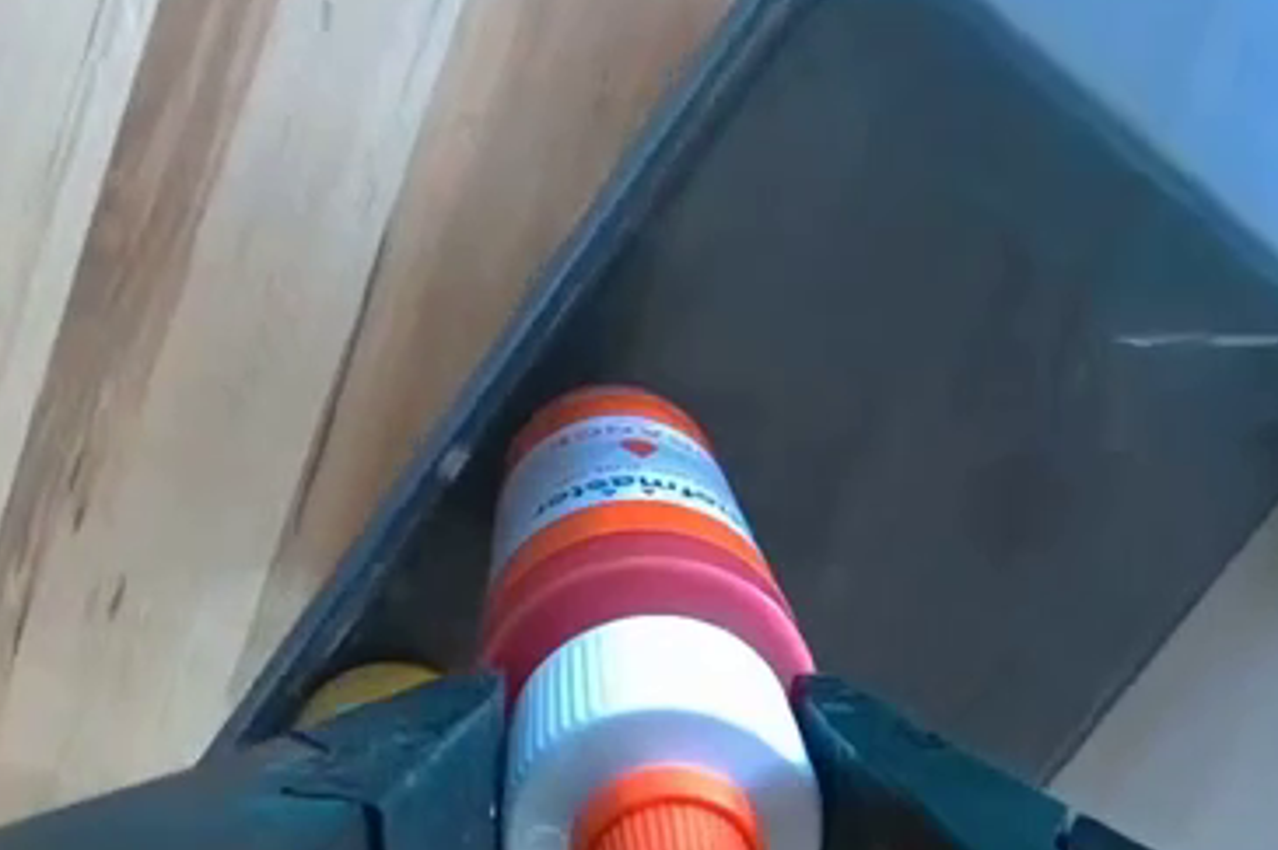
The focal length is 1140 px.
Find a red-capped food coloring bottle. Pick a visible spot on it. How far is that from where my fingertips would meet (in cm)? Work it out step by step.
Where the fingertips would meet: pixel (659, 720), depth ≈ 10.9 cm
Red-capped food coloring bottle: pixel (646, 645), depth ≈ 9.8 cm
Ahead = object depth − fingertip depth = 9.8 − 10.9 = -1.1 cm
Right of the fingertips ≈ -0.2 cm
Down from the fingertips ≈ -0.8 cm
Straight-line distance = √(ahead² + right² + down²) = √((-1.1)² + (-0.2)² + (-0.8)²) = 1.4 cm
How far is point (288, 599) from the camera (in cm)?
19.3
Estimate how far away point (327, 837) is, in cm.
6.1
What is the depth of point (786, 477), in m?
0.195
